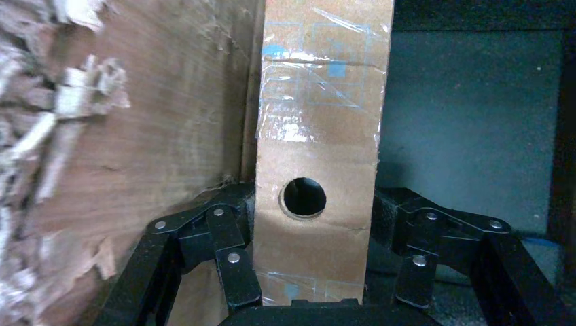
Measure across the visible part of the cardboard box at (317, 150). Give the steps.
Actual size ≈ 5.1 cm
Endpoints: (258, 146), (377, 155)
Apparent size = √((377 - 258)² + (155 - 146)²) = 119 px
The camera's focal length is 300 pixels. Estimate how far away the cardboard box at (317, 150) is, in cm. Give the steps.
Depth = focal length × actual size / apparent size = 300 × 5.1 / 119 = 12.9 cm
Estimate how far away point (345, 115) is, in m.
0.125
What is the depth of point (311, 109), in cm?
12.7
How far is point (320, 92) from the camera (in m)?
0.126
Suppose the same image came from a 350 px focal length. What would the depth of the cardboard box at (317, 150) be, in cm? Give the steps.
Depth = focal length × actual size / apparent size = 350 × 5.1 / 119 = 15.0 cm
